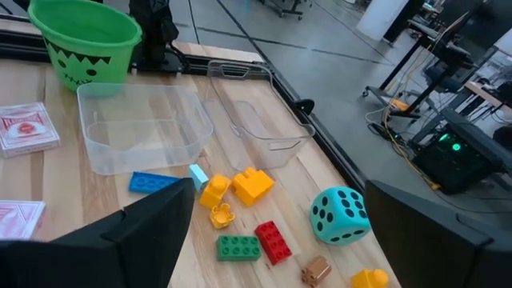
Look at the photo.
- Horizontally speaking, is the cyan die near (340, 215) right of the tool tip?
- yep
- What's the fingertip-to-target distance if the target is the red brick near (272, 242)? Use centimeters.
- Close to 34.4 cm.
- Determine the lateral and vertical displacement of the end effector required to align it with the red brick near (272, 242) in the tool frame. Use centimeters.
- It's 1.6 cm to the right and 24.0 cm down.
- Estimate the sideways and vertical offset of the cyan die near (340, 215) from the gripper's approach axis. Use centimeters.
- To line the gripper up with the cyan die near (340, 215) in its own frame, it should move 13.4 cm to the right and 21.3 cm down.
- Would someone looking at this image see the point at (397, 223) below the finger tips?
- Yep.
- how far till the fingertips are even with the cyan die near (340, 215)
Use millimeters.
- Still 278 mm.
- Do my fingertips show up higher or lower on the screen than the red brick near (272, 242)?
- The fingertips are higher in the photo.
